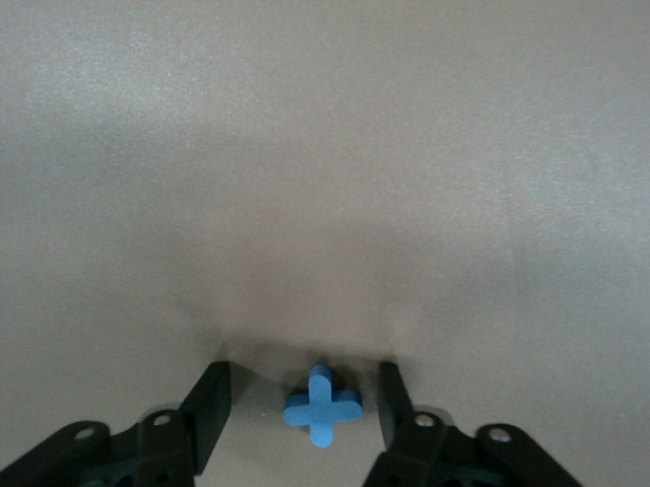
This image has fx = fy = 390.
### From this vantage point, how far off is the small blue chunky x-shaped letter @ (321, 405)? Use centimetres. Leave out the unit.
14.5

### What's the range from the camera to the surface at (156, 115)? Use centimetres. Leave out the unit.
13.6

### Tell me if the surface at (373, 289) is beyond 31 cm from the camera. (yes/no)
No.

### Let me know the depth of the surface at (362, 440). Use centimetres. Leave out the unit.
15.7

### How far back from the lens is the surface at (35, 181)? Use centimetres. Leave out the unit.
14.1

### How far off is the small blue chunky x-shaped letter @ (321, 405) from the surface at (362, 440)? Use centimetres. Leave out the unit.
2.7

